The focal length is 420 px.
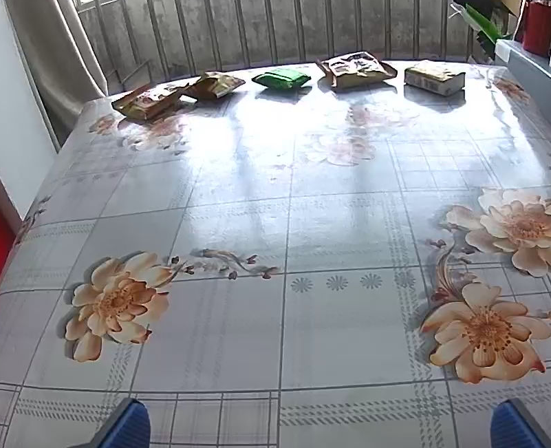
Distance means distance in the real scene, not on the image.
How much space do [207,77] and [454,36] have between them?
188.6 centimetres

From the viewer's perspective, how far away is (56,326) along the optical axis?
0.306m

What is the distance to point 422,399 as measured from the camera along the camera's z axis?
0.710ft

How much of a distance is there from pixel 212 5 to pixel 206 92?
1689mm

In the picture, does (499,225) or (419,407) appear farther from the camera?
(499,225)

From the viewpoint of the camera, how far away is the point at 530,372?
0.215m

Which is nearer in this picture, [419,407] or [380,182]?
[419,407]

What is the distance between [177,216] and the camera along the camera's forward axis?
394 millimetres

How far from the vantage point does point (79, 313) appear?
314 mm

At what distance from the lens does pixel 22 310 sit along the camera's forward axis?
0.329 meters

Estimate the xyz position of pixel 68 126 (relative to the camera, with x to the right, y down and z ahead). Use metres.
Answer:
(-0.686, -0.343, 1.265)

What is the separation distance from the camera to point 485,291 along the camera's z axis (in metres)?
0.271

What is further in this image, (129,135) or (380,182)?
(129,135)

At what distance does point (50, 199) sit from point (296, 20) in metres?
1.894

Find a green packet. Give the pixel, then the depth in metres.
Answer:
[283,79], 0.590 metres

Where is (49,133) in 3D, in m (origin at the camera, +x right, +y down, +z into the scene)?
(-0.726, -0.313, 1.204)

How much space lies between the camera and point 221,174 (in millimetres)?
441

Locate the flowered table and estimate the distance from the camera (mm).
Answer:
(316, 239), 338 mm

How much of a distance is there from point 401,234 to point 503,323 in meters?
0.112

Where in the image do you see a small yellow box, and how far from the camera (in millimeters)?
[434, 76], 530 millimeters

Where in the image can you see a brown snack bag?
(357, 71)
